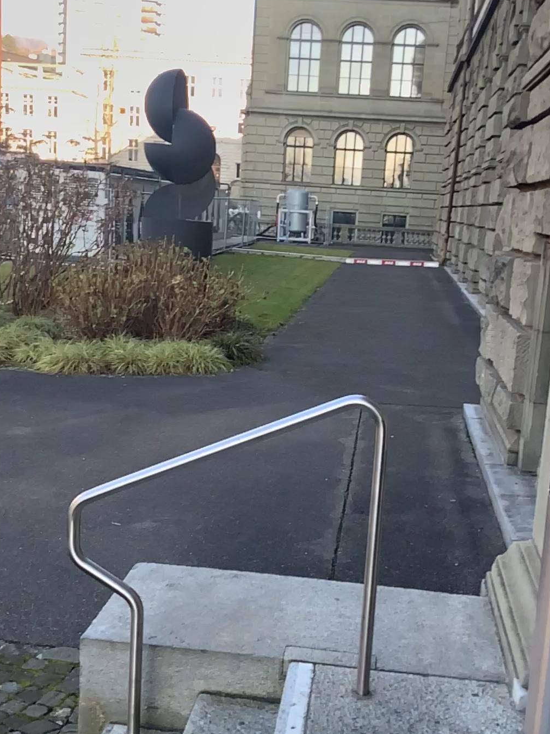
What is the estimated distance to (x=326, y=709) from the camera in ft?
8.88

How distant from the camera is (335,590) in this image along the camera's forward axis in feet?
11.6

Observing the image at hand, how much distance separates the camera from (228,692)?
303cm

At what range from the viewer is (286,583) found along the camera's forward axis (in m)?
3.57

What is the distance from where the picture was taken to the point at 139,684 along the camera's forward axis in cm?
306

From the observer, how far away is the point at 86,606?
415 cm

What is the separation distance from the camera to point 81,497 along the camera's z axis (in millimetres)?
2711

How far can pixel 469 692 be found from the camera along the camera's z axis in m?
2.83
